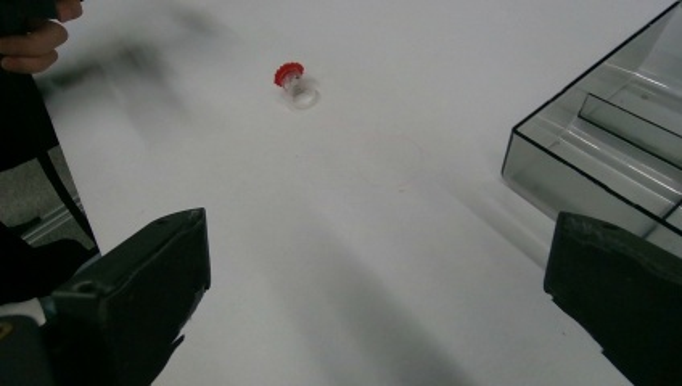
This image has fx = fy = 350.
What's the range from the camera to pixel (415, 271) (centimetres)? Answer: 16.9 cm from the camera.
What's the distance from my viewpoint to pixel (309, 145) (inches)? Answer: The depth is 9.0 in.
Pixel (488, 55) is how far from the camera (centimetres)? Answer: 23.6 cm or so.
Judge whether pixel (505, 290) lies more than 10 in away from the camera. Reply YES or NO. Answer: NO
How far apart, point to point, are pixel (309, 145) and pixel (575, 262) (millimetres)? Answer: 173 mm or so.
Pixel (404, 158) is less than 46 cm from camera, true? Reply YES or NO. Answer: YES
